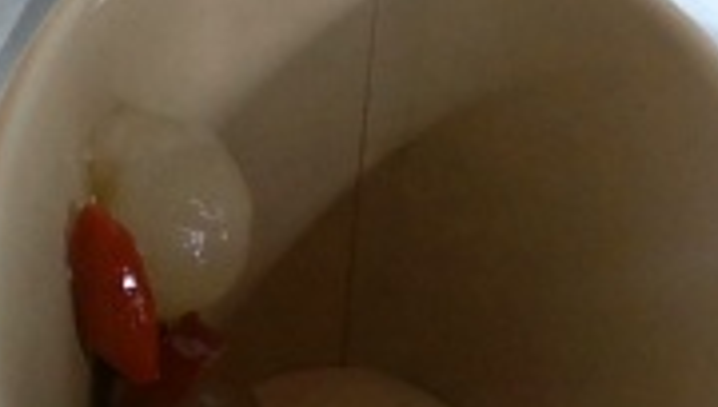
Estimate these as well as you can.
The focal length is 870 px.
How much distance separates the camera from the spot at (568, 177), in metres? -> 0.116 m from the camera.
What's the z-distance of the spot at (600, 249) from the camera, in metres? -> 0.113 m from the camera.
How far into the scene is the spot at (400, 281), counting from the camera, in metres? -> I'd estimate 0.159 m.
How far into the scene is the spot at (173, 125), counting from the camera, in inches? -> Approximately 4.3 in.
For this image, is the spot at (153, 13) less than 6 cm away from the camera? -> No
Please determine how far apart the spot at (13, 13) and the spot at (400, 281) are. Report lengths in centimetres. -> They're about 162.5 cm apart.
